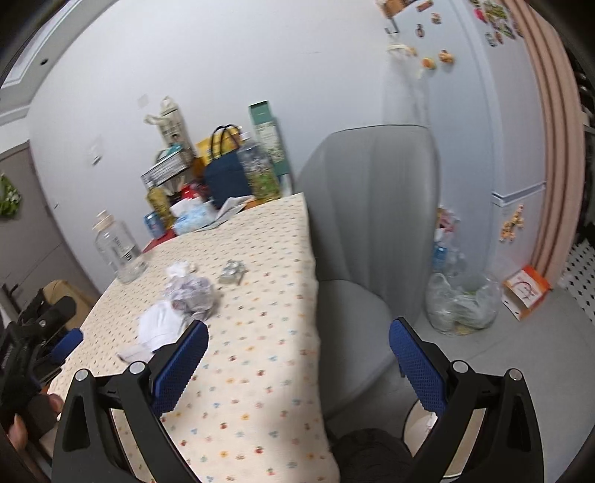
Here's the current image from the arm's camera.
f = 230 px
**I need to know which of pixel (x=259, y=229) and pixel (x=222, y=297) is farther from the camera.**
pixel (x=259, y=229)

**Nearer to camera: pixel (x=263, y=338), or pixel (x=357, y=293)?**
pixel (x=263, y=338)

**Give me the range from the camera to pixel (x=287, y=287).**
32.8 cm

